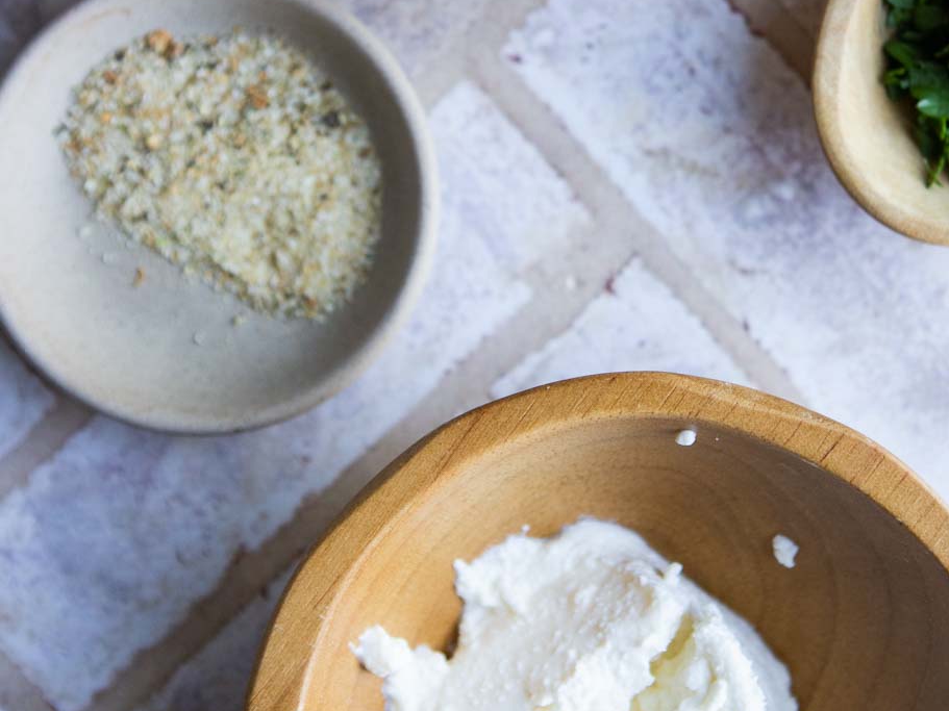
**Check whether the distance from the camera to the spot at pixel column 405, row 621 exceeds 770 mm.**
No

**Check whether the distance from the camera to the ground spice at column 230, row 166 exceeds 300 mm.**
Yes

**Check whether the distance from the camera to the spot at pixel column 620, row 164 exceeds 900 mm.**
No

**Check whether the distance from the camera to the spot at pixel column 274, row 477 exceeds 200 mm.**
Yes

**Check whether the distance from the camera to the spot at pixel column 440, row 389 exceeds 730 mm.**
No

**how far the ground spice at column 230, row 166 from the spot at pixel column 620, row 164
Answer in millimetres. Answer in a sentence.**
The vector from the ground spice at column 230, row 166 to the spot at pixel column 620, row 164 has a length of 79 mm.

